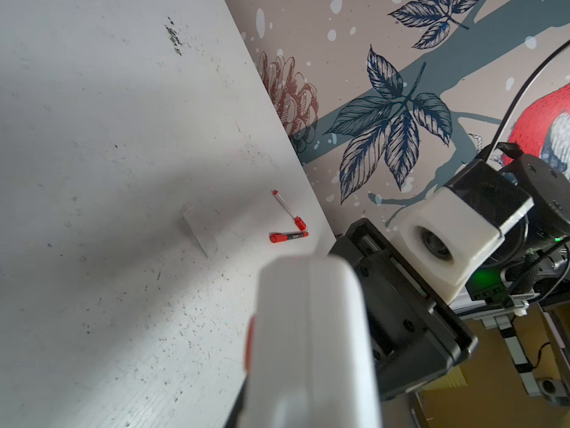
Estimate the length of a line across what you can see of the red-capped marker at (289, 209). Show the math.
True span ≈ 10.4 cm
Opposite edges: (274, 189), (305, 230)
Apparent span = √((305 − 274)² + (230 − 189)²) = 51 px
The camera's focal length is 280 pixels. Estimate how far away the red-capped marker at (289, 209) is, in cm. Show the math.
Distance from the camera = focal length × true span ÷ apparent span = 280 × 10.4 ÷ 51 = 57.1 cm
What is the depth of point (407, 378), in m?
0.15
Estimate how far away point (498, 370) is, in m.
0.79
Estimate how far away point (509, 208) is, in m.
0.12
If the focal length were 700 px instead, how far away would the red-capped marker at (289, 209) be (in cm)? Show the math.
Distance from the camera = focal length × true span ÷ apparent span = 700 × 10.4 ÷ 51 = 142.7 cm
